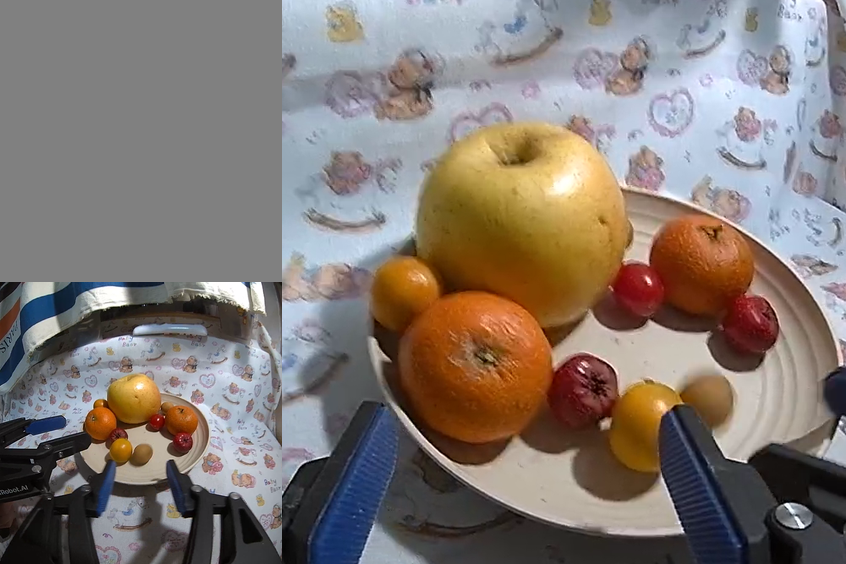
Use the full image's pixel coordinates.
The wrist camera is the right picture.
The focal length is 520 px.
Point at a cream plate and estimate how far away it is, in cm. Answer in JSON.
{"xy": [771, 390], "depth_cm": 20.1}
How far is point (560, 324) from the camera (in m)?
0.204
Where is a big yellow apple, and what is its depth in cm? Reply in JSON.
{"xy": [522, 220], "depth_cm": 17.4}
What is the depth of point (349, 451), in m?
0.094
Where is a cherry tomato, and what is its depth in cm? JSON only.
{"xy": [638, 290], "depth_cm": 21.9}
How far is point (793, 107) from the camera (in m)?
0.335
